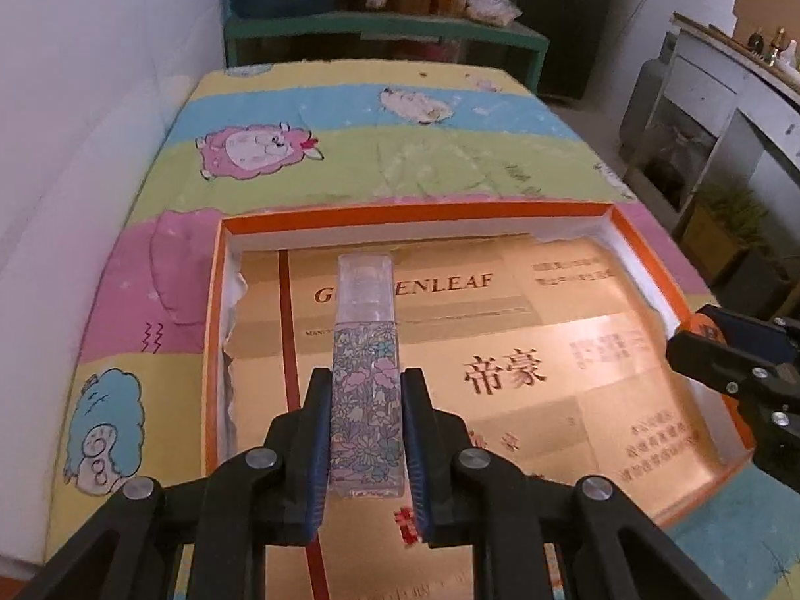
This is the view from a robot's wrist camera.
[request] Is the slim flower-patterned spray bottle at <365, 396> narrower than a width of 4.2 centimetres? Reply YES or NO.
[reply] YES.
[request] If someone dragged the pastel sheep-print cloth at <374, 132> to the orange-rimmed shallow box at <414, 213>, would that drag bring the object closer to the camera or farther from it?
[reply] Closer.
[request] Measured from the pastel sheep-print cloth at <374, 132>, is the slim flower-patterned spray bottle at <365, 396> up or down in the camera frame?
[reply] Down.
